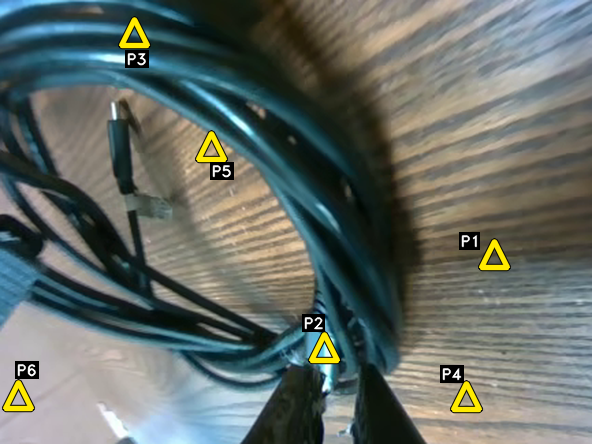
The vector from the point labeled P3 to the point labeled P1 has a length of 9 centimeters.
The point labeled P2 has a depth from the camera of 13 centimeters.
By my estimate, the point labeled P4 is 12 centimeters from the camera.
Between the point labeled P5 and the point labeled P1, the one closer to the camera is the point labeled P1.
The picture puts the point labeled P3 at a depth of 9 centimeters.
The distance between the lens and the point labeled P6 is 79 centimeters.
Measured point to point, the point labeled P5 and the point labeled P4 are 11 centimeters apart.
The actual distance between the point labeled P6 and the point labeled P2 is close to 85 centimeters.
